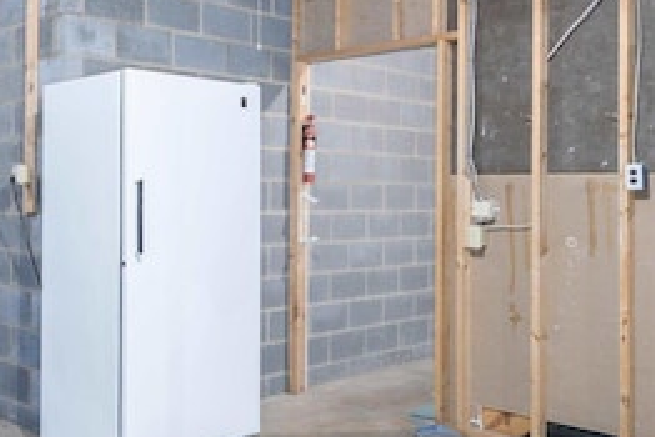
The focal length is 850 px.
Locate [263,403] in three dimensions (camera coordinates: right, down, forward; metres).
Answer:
(-0.39, 1.09, 5.09)

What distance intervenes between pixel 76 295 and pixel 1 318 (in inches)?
38.8

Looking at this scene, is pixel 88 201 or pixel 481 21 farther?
pixel 481 21

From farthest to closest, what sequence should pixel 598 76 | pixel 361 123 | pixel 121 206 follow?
pixel 361 123 > pixel 598 76 > pixel 121 206

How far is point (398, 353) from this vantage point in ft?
20.9

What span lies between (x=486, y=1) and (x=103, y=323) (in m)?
2.56

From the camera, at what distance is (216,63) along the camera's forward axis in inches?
190

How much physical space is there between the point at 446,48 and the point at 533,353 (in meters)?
1.62

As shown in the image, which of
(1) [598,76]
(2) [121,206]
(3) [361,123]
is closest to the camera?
(2) [121,206]

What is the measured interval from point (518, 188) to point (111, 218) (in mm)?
2087

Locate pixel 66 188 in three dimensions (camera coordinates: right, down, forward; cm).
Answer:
(-119, -14, 375)

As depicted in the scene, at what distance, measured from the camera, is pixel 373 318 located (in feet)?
20.1

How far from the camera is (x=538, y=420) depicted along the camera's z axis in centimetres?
441

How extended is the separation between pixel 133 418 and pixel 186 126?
1284 millimetres

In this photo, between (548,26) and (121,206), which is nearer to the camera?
(121,206)

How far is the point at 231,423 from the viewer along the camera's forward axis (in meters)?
3.99

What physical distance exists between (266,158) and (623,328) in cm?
215

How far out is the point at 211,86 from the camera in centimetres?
380

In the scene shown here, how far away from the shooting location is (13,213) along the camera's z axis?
4.33 metres

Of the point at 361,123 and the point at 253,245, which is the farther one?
the point at 361,123

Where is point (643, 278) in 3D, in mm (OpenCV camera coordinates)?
(1386, 266, 4154)

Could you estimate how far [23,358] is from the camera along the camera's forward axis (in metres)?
4.32

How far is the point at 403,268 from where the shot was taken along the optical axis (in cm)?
645
